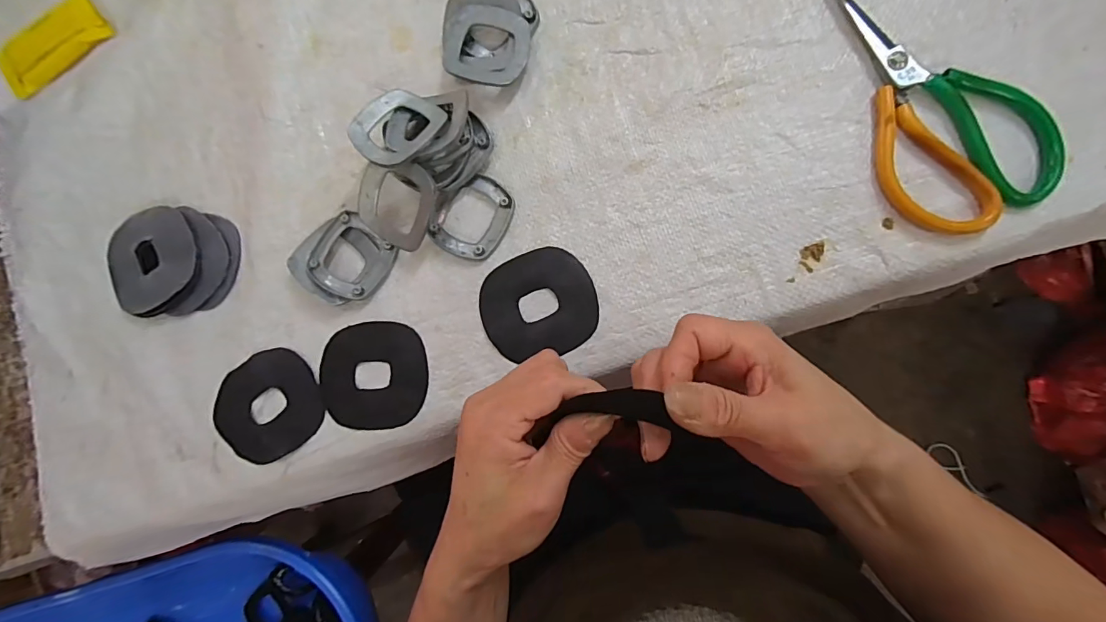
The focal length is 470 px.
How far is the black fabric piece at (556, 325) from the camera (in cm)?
33.3
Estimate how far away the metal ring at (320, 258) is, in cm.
34.8
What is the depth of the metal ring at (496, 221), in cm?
34.5
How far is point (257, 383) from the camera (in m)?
0.346
